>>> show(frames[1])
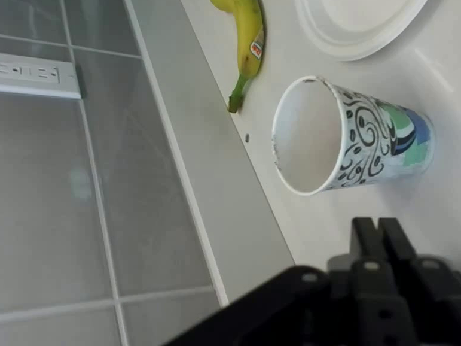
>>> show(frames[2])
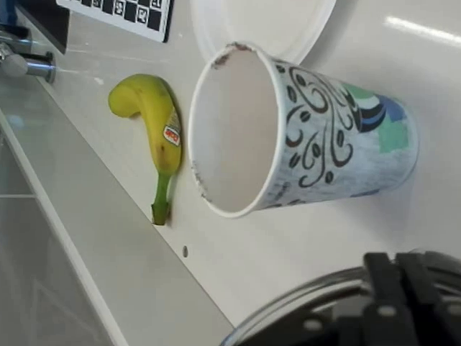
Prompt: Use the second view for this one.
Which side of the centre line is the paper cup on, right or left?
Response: right

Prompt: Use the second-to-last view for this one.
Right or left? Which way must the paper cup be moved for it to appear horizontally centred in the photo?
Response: left

